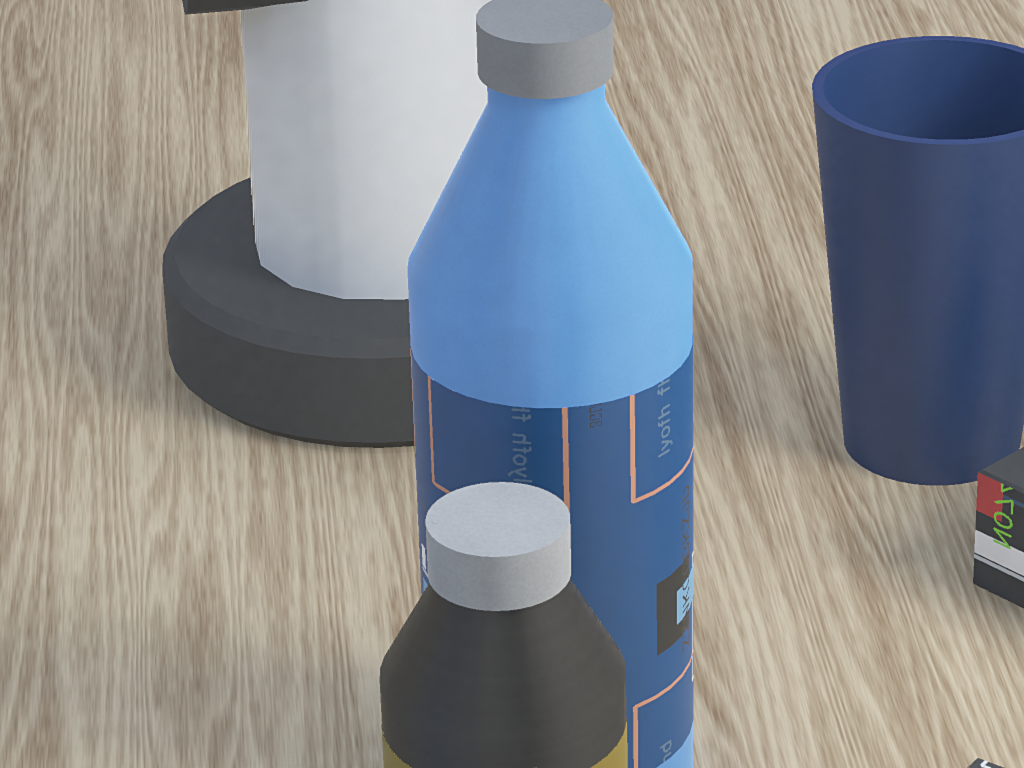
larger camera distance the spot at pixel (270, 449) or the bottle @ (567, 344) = spot at pixel (270, 449)
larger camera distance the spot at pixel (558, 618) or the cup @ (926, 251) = cup @ (926, 251)
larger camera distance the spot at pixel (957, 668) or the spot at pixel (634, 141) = spot at pixel (634, 141)
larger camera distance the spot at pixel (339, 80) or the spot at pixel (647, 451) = spot at pixel (339, 80)
